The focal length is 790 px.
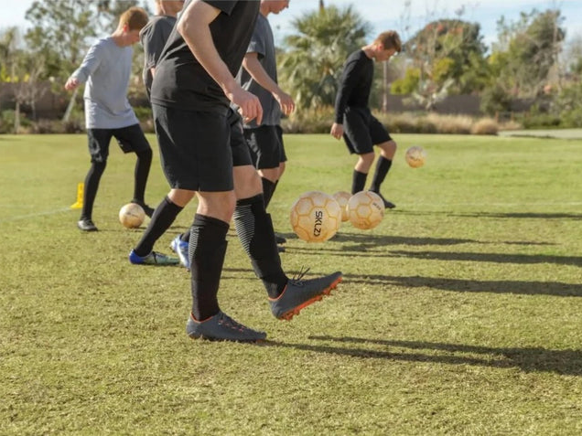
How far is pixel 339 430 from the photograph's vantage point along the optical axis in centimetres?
283

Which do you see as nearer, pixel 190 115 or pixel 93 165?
pixel 190 115

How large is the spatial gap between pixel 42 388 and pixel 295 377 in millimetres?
1062

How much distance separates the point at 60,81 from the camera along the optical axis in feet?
196

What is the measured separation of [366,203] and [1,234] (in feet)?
12.2

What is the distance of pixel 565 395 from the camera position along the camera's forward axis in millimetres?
3170

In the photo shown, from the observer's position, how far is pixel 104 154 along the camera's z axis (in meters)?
7.87

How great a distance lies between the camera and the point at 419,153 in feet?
35.6

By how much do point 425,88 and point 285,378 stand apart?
62.0m

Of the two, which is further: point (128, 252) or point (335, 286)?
point (128, 252)

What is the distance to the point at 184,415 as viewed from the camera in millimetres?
3006

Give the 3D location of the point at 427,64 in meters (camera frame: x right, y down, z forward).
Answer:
(11.92, -13.40, 68.94)

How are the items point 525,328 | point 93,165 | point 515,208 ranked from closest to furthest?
point 525,328 < point 93,165 < point 515,208

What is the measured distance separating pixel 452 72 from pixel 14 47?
3713 centimetres

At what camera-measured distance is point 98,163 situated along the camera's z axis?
782 cm

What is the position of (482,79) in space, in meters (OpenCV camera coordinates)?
(17.15, -12.36, 70.70)

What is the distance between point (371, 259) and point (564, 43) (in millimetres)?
75734

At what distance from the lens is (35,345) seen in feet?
13.0

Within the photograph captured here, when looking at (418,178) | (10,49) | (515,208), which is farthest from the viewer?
(10,49)

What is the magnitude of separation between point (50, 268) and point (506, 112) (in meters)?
54.9

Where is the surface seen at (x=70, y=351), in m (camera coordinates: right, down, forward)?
(-1.08, 0.65, 3.87)

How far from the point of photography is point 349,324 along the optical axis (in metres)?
4.34

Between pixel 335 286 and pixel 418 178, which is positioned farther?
pixel 418 178
